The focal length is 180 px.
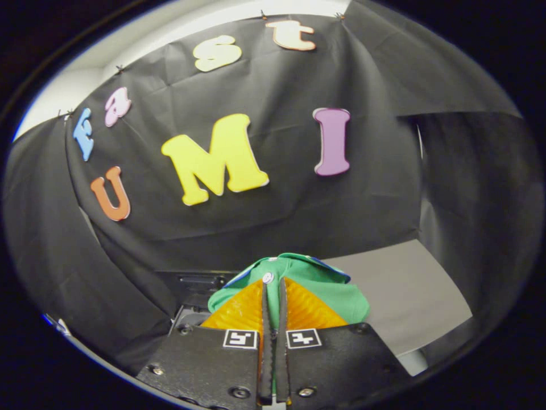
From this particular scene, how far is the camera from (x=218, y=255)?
788 millimetres

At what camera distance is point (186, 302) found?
1.663ft

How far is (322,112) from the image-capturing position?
534 millimetres

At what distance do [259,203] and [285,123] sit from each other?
0.342 metres

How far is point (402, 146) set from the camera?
1.725ft

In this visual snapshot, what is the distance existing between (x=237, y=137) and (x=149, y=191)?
0.462 metres

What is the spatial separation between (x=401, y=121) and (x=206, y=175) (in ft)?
2.526

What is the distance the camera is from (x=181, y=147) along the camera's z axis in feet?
1.933

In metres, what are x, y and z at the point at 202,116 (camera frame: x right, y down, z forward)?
(-0.254, -0.362, 0.545)

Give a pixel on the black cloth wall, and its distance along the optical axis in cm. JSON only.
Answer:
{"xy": [271, 217], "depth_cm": 70.5}

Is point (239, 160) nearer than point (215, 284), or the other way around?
point (215, 284)

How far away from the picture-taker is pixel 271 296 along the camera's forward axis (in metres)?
0.113

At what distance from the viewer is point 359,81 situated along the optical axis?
462 millimetres

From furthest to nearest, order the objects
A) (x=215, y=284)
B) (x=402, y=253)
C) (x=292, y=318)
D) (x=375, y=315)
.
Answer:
(x=215, y=284) → (x=402, y=253) → (x=375, y=315) → (x=292, y=318)

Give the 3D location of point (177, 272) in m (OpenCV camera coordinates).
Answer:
(-0.288, 0.231, 0.461)

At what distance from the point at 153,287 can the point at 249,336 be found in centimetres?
128.1

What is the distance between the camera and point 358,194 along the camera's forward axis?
0.653 metres

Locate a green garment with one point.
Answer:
(329, 287)

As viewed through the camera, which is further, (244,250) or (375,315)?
(244,250)
